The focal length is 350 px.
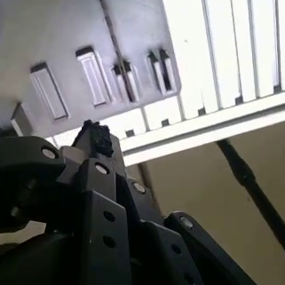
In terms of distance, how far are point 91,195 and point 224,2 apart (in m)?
0.30

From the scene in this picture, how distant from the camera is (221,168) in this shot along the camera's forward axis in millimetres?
1400

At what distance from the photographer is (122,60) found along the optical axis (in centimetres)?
33.9

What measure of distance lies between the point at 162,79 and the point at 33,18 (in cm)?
13.1

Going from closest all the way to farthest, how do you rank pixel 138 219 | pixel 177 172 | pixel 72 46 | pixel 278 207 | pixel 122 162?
pixel 138 219 → pixel 122 162 → pixel 72 46 → pixel 177 172 → pixel 278 207

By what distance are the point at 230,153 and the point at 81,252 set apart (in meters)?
0.75

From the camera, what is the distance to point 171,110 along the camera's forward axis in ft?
1.26

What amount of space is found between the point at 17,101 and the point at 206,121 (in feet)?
0.67

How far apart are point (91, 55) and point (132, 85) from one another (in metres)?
0.05

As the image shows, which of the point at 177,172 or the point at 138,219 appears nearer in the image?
the point at 138,219

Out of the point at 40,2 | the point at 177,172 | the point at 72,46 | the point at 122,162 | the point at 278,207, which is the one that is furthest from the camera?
the point at 278,207

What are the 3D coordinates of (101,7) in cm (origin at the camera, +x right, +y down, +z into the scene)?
(-3.7, -12.0, 31.6)

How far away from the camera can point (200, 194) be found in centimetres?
144.6

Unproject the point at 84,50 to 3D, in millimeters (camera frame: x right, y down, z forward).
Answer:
(-55, -87, 330)

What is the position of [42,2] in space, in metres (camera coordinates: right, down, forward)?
(-0.088, -0.124, 0.306)

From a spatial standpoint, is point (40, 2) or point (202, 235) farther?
point (40, 2)

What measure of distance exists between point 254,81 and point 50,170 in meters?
0.32

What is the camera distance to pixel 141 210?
0.11 metres

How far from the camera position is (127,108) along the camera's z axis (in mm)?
366

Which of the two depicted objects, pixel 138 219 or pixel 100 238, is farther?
pixel 138 219

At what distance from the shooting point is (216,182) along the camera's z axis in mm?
1428

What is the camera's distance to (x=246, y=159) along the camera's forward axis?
1363 mm

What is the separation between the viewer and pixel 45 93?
0.34 m
